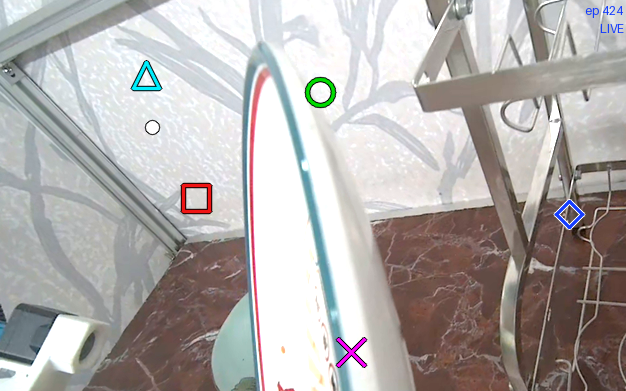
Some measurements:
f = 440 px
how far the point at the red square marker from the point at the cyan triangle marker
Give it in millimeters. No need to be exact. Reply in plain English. Around 236 millimetres.
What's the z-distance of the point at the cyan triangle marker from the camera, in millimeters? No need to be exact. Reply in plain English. 727 millimetres from the camera.
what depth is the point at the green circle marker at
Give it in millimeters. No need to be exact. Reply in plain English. Close to 618 millimetres.
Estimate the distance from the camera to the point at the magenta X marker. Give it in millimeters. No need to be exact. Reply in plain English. Estimated at 62 millimetres.
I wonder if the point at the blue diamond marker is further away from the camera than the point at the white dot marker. No
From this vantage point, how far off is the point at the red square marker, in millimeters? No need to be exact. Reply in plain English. Estimated at 889 millimetres.
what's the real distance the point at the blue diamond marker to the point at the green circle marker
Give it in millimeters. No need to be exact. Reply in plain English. Roughly 354 millimetres in a straight line.
